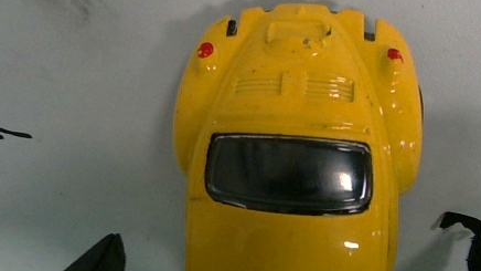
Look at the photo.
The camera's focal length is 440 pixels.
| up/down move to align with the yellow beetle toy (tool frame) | Up by 31 mm |
